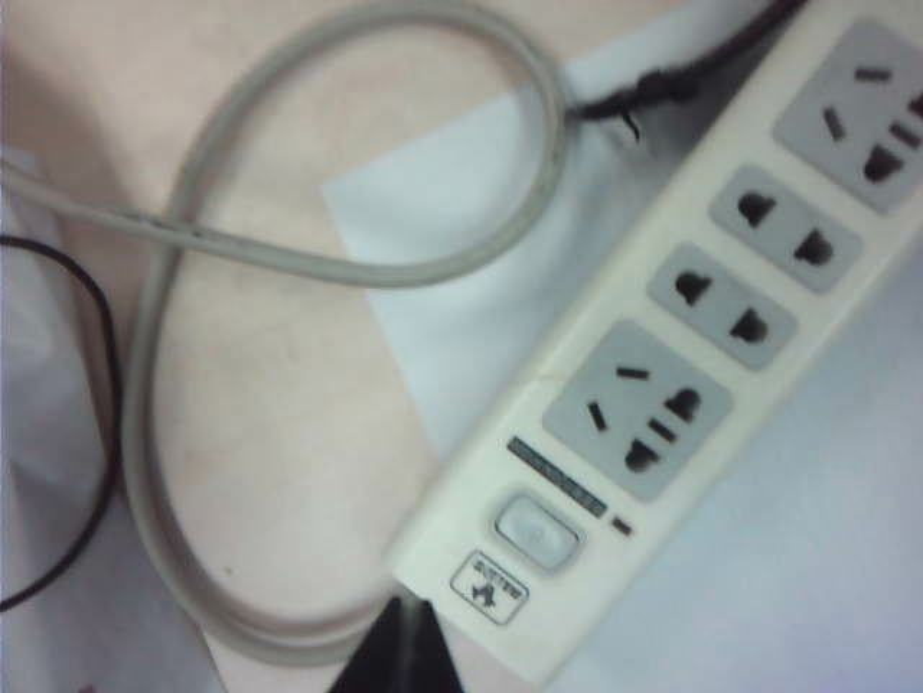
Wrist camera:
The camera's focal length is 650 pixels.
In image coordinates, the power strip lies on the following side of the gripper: right.
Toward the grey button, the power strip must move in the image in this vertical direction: down.
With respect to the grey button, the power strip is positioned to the right in the frame.
